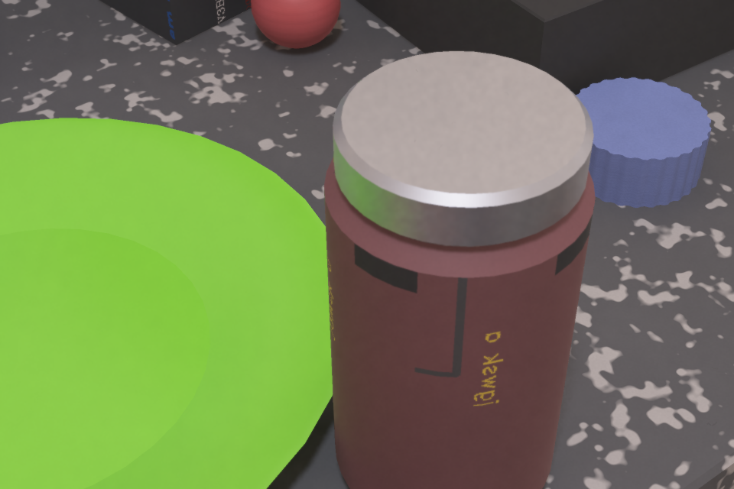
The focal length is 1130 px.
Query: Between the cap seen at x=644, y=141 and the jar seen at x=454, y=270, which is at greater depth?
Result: the cap
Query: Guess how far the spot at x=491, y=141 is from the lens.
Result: 25.2 centimeters
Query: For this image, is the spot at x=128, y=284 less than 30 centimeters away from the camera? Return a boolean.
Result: false
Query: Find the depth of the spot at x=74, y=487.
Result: 33.0 centimeters
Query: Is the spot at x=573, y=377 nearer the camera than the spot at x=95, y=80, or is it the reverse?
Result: the spot at x=573, y=377
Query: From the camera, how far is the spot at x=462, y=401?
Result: 27.7 centimeters
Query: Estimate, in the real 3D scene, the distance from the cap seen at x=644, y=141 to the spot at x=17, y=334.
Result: 23.4 centimeters
